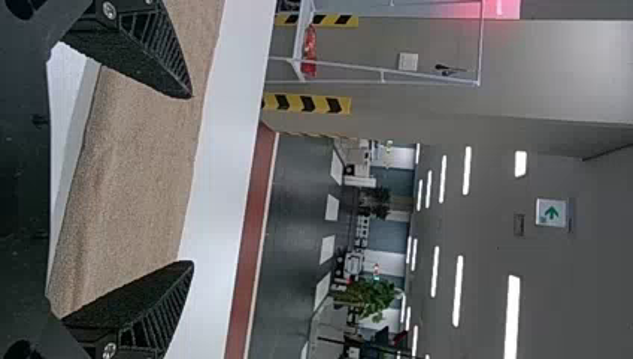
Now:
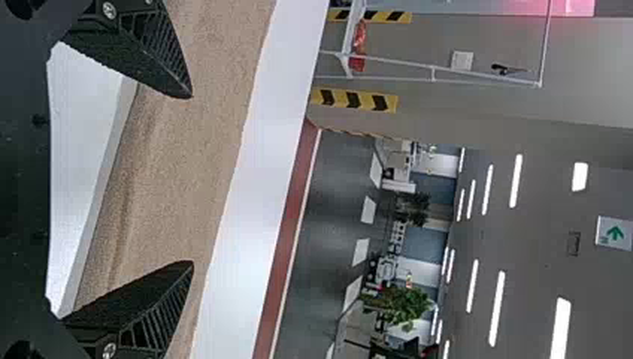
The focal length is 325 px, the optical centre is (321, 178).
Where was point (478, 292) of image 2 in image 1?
[440, 277]
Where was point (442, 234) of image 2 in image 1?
[404, 224]
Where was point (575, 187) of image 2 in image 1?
[517, 174]
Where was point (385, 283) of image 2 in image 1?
[353, 277]
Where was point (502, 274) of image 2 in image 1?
[460, 258]
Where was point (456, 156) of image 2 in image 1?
[412, 148]
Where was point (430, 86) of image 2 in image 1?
[380, 87]
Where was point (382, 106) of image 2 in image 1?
[337, 109]
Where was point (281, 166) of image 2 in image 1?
[234, 187]
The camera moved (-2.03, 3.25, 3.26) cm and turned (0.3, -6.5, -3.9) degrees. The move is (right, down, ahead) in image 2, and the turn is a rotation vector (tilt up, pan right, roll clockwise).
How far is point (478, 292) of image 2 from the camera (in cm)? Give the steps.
In image 1: (440, 277)
Lens distortion: small
With the camera's turn undone = (440, 277) rotated by (-0.3, 6.5, 3.9) degrees = (476, 293)
Shift in x = 476 - 478 = -2 px, too small to triangulate
Estimated depth ≈ 710.2 cm
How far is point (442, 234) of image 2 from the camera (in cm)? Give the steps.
In image 1: (404, 224)
Lens distortion: small
With the camera's turn undone = (404, 224) rotated by (-0.3, 6.5, 3.9) degrees = (441, 234)
Shift in x = 441 - 442 = -1 px, too small to triangulate
Estimated depth ≈ 1300.9 cm
